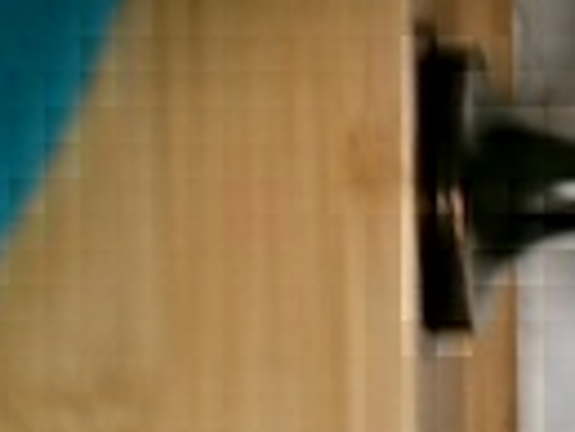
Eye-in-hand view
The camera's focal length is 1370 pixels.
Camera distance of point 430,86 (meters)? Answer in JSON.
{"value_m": 0.18}

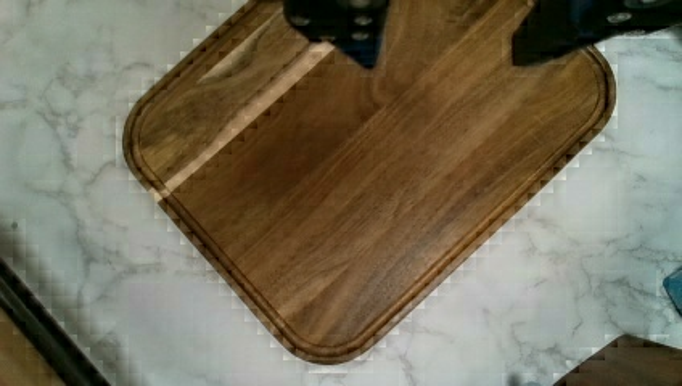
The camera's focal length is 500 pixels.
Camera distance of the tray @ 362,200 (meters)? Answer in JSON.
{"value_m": 0.44}

